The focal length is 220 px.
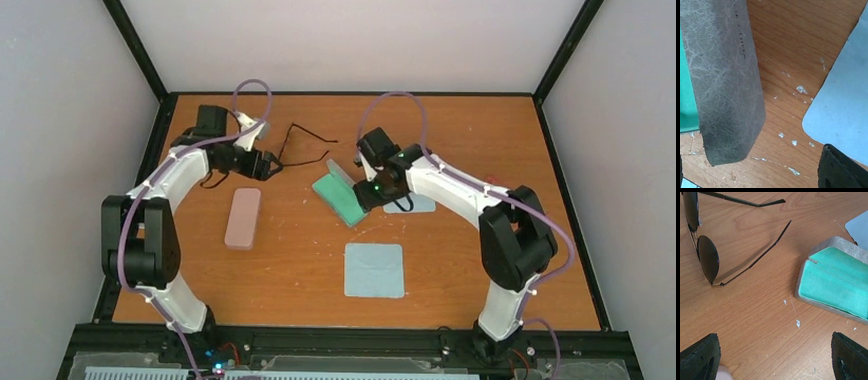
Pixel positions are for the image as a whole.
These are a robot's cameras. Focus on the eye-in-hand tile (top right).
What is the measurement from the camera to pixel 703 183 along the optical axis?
183 millimetres

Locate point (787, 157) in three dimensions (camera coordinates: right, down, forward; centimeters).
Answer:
(1.1, 5.1, 18.2)

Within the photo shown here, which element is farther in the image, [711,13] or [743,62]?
[743,62]

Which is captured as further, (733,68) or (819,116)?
(819,116)

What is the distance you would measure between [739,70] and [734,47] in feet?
0.04

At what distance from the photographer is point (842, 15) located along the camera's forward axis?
0.542 ft

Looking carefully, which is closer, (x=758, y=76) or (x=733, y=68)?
(x=733, y=68)

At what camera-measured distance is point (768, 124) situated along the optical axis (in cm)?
17.6

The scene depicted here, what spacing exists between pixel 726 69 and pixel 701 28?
0.02m

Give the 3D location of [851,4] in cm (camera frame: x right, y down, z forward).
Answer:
(5.8, -6.8, 16.4)

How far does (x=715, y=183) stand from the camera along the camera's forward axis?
18.3 cm

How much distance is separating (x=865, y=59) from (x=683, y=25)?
5.47 inches

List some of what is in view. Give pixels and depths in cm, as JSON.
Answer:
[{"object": "open case", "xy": [725, 57], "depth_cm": 8.6}]

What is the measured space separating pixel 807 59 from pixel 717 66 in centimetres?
9.9

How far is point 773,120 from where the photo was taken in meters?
0.18

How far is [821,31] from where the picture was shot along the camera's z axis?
0.546 ft

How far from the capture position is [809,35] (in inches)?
6.55

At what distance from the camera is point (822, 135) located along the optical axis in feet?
0.59
